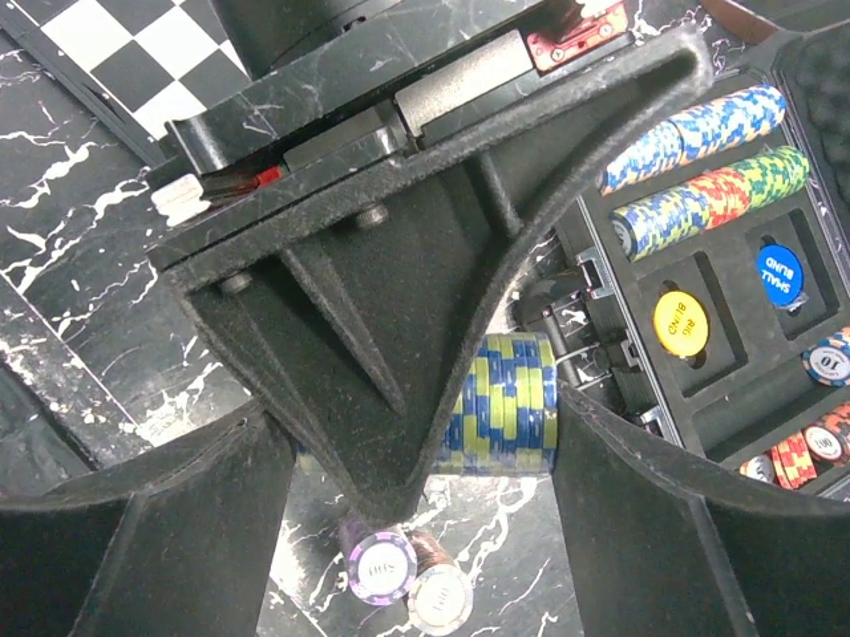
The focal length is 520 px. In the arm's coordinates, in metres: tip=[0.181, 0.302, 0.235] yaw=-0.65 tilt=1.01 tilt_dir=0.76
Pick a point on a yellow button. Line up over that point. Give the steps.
Yellow button: at (680, 319)
Where the gripper would land: (420, 392)
Offset right in the image ≈ 0.243 m
Offset up in the image ≈ 0.054 m
Image right, in the arm's axes = (cos(yaw), sin(yaw)) = (cos(-0.65), sin(-0.65)) = (0.796, -0.605)
Image up, in the arm's axes = (-sin(yaw), cos(yaw)) = (0.605, 0.796)
Move = offset right × image right + offset up × image up = 0.243 × (0.796, -0.605) + 0.054 × (0.605, 0.796) = (0.226, -0.104) m
Goal = tip + move = (0.181, 0.302) + (0.226, -0.104) = (0.407, 0.198) m
Length of the move = √(0.226² + (-0.104)²) = 0.249 m
Already lined up (within 0.02 m)? 0.249 ≥ 0.02, so no
